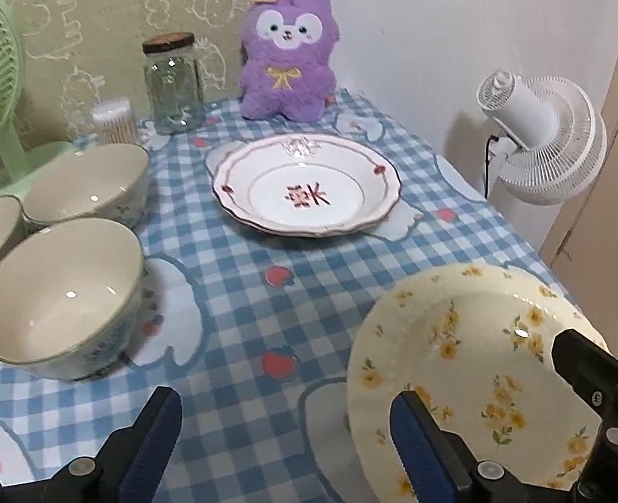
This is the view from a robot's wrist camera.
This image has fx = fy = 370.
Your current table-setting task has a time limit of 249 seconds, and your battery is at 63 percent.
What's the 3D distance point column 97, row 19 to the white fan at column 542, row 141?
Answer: Between point column 97, row 19 and the white fan at column 542, row 141, the distance is 788 mm.
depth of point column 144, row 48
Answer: The scene depth at point column 144, row 48 is 405 mm.
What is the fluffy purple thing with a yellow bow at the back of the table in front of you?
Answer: A plush toy
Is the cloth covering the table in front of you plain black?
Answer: No, it is a blue and white checked cloth.
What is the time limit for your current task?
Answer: 249 seconds
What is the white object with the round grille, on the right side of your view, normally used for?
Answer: It is used to blow air and keep people cool.
